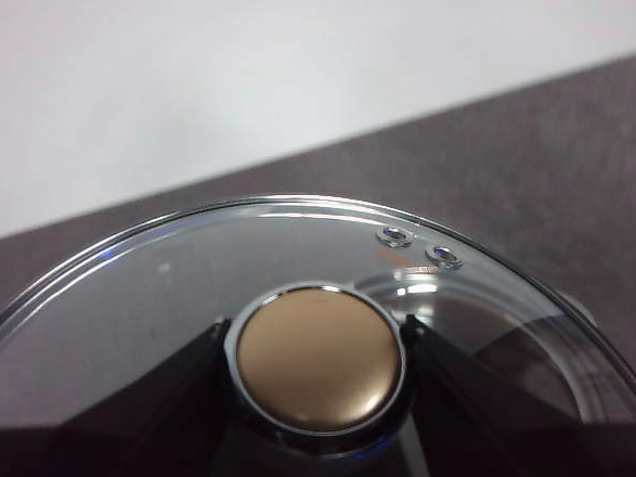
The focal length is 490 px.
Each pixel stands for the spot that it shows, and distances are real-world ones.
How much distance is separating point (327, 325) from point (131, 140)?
68.5 centimetres

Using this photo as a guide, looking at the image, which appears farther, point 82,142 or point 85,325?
point 82,142

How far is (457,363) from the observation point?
101mm

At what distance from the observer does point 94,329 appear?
0.155 meters

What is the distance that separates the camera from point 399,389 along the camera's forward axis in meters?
0.102

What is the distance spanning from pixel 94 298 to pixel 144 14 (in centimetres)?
57.5

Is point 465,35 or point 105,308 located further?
point 465,35

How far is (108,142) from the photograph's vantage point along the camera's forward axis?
27.82 inches

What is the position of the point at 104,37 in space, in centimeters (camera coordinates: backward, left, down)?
(-62.5, 27.1, -25.6)

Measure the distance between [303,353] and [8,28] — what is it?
2.172 ft

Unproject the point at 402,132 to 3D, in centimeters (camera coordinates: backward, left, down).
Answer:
(-90.0, -15.5, -19.4)

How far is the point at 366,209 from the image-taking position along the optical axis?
19.0cm

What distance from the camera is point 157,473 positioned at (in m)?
0.083

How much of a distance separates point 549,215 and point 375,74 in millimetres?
342

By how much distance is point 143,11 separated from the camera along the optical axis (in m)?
0.623

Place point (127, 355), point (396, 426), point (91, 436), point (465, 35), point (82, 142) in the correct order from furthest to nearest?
point (465, 35) > point (82, 142) > point (127, 355) > point (396, 426) > point (91, 436)

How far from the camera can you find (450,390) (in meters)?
0.094

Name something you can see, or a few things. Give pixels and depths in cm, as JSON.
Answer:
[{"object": "lid", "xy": [178, 267], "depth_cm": 17.0}]
